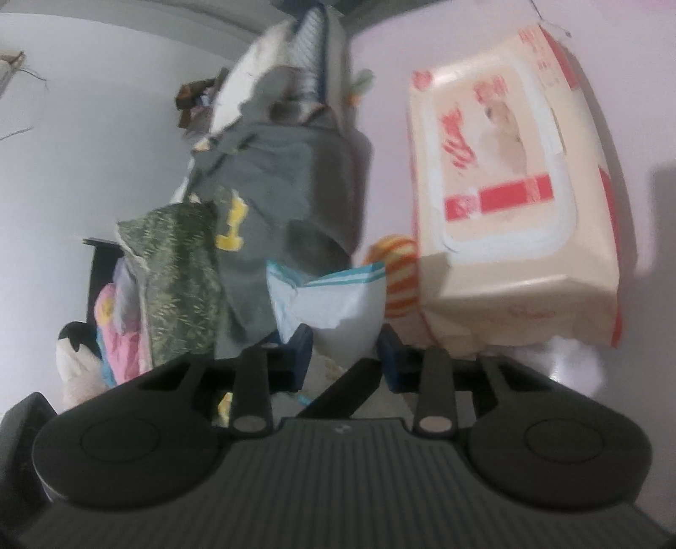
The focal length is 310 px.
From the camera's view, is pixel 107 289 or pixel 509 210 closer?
pixel 509 210

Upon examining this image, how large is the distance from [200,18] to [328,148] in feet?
8.092

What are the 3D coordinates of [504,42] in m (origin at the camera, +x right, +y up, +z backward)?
(0.091, 0.125, -0.132)

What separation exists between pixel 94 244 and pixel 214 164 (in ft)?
6.335

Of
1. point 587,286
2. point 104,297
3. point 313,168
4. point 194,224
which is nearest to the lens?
point 587,286

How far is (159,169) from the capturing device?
216.5cm

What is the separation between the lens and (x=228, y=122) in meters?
0.439

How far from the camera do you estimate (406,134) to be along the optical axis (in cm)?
22.5

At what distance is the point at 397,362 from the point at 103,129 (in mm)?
2804

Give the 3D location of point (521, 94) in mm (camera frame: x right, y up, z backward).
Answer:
(85, 80, -120)

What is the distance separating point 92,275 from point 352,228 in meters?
2.268

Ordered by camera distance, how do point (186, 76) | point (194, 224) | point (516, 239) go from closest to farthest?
point (516, 239) < point (194, 224) < point (186, 76)

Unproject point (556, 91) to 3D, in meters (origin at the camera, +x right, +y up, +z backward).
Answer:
(0.099, 0.079, -0.108)

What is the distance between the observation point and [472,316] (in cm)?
14.4

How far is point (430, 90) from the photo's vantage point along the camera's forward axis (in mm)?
168

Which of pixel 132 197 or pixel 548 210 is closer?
pixel 548 210

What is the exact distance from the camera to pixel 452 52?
20.2 cm

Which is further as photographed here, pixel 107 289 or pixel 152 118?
pixel 152 118

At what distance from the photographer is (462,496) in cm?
3.8

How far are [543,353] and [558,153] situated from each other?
10.5 centimetres

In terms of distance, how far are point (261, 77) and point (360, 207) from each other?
20.9cm

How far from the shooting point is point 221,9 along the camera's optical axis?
5.330 ft

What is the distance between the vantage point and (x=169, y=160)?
2.223 metres
